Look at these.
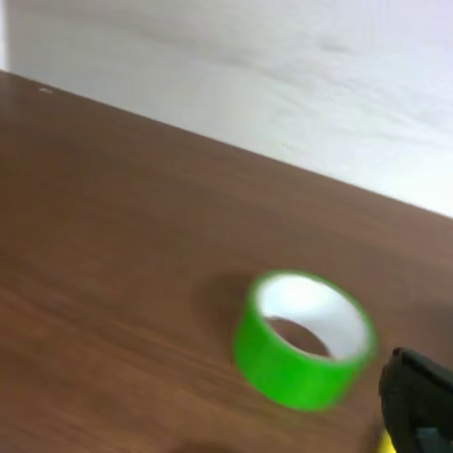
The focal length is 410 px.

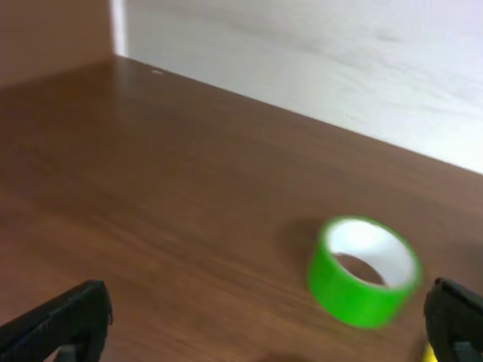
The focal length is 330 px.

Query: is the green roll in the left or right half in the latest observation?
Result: Right
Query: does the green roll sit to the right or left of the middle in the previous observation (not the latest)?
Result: Right
